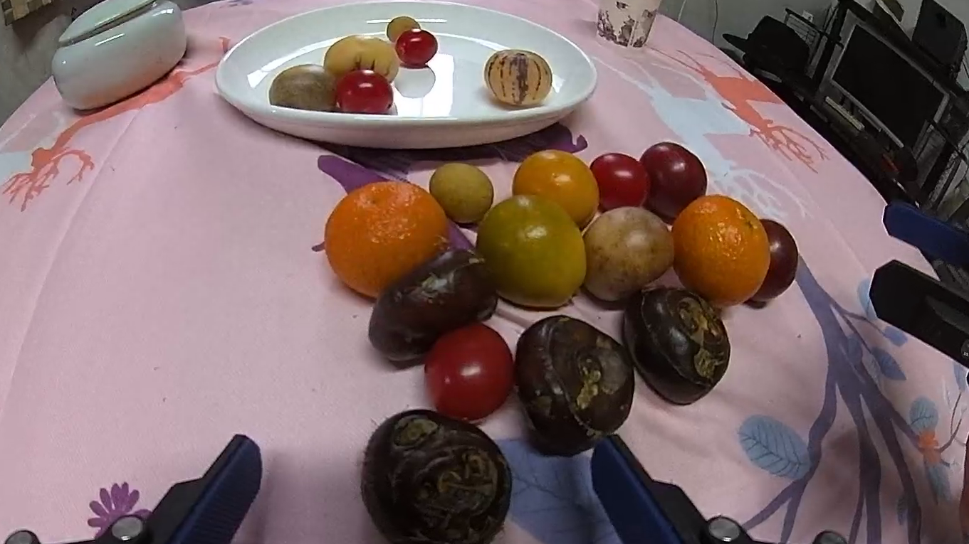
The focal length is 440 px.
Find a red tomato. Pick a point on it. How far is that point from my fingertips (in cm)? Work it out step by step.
Where the fingertips would meet: pixel (425, 430), depth ≈ 13.1 cm
Red tomato: pixel (470, 360), depth ≈ 12.5 cm
Forward = object depth - fingertip depth = 12.5 - 13.1 = -0.6 cm
Right of the fingertips ≈ 1.3 cm
Down from the fingertips ≈ -2.2 cm
Total distance = sqrt(forward^2 + right^2 + down^2) = sqrt((-0.6)^2 + 1.3^2 + (-2.2)^2) = 2.6 cm
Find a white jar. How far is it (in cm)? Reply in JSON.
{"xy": [130, 40], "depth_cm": 24.9}
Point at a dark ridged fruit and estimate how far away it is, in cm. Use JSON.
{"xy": [434, 476], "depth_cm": 10.8}
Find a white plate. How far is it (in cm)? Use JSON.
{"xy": [443, 104], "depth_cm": 25.0}
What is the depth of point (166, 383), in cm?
13.8
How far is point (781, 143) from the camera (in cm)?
27.1
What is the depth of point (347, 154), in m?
0.216
